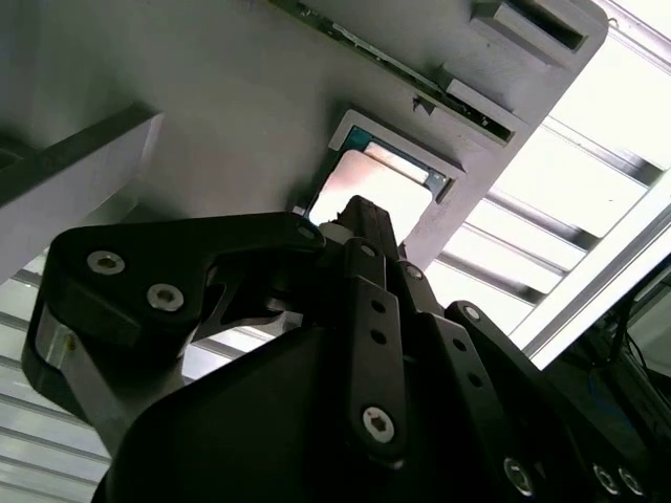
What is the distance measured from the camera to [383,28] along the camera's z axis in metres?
0.157

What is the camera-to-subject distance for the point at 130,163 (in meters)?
0.172

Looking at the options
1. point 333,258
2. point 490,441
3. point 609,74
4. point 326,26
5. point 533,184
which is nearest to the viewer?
point 490,441

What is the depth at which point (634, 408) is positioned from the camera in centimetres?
84.8

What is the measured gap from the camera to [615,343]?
37.08 inches

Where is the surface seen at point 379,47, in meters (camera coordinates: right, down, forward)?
(0.017, -0.078, 0.160)

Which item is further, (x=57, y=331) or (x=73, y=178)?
(x=73, y=178)

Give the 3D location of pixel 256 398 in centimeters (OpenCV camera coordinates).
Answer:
(-1.3, 2.4, 6.7)

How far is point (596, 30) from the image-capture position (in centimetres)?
13.6

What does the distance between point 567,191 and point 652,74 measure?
0.181 ft

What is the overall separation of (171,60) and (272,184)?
65 millimetres

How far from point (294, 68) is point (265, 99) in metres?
0.017

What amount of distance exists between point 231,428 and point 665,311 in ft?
4.524

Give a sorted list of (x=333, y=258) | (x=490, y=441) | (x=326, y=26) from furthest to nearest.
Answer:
(x=326, y=26)
(x=333, y=258)
(x=490, y=441)

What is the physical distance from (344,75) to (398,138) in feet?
0.109

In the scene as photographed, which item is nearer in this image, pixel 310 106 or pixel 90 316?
pixel 90 316

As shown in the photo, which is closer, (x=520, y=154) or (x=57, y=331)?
(x=57, y=331)

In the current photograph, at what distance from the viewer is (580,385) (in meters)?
1.434

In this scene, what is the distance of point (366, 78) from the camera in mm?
166

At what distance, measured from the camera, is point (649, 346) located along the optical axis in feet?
3.811

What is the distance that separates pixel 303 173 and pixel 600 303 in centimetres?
17.7

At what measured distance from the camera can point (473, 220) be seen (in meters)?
0.204

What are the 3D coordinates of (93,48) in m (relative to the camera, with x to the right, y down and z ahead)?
(-0.096, -0.080, 0.164)
